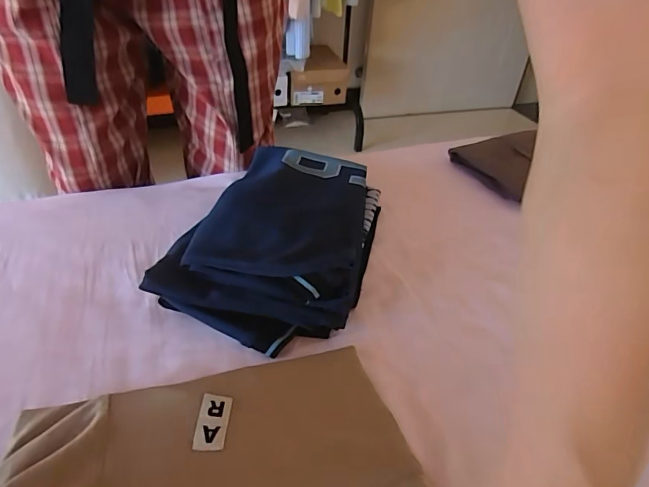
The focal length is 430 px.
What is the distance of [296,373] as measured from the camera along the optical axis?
0.326 meters

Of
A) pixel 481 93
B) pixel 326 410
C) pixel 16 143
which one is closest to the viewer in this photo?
pixel 326 410

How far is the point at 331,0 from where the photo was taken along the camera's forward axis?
4.409 ft

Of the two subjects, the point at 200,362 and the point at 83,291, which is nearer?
the point at 200,362

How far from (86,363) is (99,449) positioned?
0.103 m

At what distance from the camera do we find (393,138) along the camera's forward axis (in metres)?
1.838

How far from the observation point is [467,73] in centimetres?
184.8

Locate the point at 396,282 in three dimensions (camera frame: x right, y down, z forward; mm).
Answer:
(72, 39, 428)

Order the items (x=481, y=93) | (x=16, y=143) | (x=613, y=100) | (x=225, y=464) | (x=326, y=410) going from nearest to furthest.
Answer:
(x=613, y=100) → (x=225, y=464) → (x=326, y=410) → (x=16, y=143) → (x=481, y=93)

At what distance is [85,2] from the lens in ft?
1.441

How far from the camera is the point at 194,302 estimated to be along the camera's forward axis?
1.153 feet

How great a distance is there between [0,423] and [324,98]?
1.425m

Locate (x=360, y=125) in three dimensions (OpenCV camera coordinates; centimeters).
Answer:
(13.4, -44.3, 160.9)

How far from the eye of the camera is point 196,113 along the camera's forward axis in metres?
0.559

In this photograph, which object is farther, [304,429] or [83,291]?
[83,291]

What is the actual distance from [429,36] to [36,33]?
5.261 feet

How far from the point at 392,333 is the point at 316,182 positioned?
196 mm

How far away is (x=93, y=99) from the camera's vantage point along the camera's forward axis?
0.491 m

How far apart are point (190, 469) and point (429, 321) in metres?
0.234

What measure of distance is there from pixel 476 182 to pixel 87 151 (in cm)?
50.3

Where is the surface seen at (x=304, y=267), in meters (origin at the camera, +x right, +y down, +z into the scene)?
(-0.016, 0.019, 0.348)

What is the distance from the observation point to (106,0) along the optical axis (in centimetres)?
48.2

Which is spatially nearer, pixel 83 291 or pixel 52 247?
pixel 83 291
